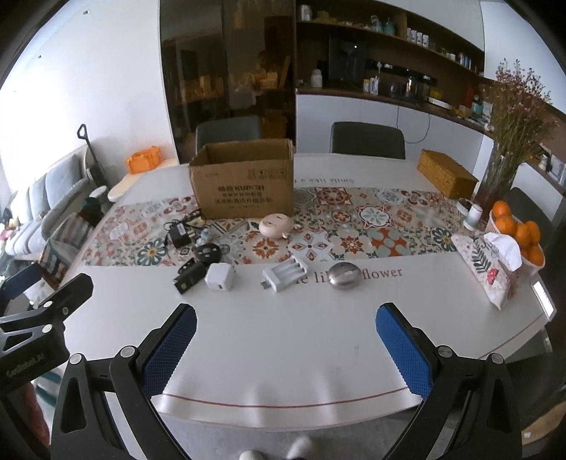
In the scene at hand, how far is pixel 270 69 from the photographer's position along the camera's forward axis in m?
1.082

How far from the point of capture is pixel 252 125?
1.063m

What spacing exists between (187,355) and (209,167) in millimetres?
363

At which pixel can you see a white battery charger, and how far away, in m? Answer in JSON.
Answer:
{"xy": [284, 272], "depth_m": 0.397}

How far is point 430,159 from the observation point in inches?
26.58

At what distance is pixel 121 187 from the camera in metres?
1.328

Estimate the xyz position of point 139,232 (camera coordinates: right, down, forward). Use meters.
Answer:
(-0.407, -0.030, 0.508)

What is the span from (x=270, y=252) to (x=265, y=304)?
12.2 centimetres

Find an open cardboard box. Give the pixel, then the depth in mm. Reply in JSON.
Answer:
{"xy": [244, 180], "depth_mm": 448}

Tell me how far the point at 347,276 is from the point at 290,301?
0.108 metres

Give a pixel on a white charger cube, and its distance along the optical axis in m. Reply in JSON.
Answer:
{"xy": [219, 277], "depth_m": 0.365}

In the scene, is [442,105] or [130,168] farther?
[130,168]

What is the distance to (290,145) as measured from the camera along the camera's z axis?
50.6cm

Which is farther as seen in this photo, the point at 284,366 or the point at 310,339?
the point at 310,339

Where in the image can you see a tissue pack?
[489,265]

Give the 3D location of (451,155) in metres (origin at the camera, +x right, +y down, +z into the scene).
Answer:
(1.250, -0.667, 1.200)

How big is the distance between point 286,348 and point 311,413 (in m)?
0.107

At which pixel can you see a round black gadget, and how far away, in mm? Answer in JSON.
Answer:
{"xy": [207, 252], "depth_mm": 410}

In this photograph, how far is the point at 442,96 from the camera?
1.216 metres

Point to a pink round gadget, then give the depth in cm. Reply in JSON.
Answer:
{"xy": [275, 225], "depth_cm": 44.9}

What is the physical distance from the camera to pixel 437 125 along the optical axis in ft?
3.521

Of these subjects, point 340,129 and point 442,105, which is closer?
point 340,129

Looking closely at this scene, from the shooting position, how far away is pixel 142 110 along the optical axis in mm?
1315
